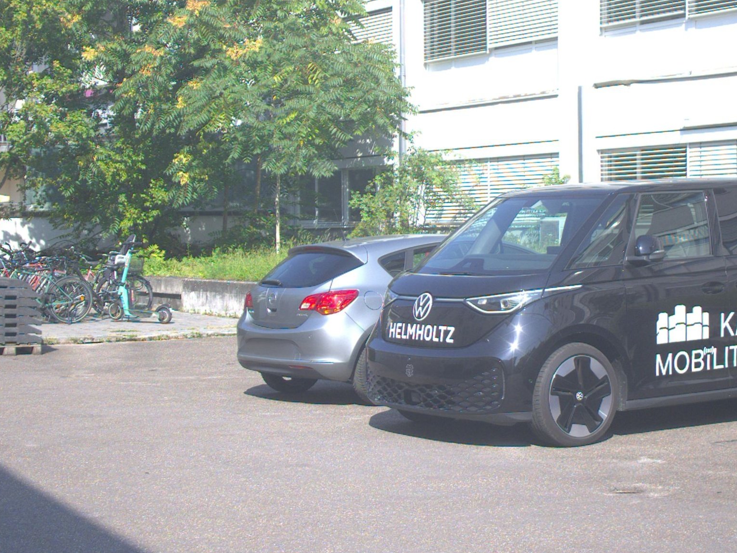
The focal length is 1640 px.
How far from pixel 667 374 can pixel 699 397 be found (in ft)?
1.50

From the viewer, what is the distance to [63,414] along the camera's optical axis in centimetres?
1381

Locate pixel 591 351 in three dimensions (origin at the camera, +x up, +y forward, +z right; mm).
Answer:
(-524, 11572, 1568)

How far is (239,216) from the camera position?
116 feet

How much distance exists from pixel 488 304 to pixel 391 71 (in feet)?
57.4

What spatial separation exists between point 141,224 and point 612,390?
19.5m

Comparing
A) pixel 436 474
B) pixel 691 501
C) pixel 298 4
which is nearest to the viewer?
pixel 691 501

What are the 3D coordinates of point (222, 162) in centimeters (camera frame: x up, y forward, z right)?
(204, 2963, -263)

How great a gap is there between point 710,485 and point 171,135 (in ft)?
76.0

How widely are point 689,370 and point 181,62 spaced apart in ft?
60.3

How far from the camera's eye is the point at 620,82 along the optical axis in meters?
26.6

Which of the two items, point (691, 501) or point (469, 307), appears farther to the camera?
point (469, 307)

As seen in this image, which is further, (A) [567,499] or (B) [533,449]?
(B) [533,449]

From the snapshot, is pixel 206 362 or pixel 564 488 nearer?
pixel 564 488

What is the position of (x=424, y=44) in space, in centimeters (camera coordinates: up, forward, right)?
(441, 3153, 107)

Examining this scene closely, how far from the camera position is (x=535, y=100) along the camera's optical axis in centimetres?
2852

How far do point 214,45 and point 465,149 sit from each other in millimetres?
4784

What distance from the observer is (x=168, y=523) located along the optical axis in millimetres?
8780

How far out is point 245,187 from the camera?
3188 cm

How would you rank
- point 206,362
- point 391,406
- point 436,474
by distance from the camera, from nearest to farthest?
point 436,474
point 391,406
point 206,362

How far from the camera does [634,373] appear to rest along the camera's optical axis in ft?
38.8

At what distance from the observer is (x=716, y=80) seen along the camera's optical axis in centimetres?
2455

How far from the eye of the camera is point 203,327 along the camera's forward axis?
2369cm
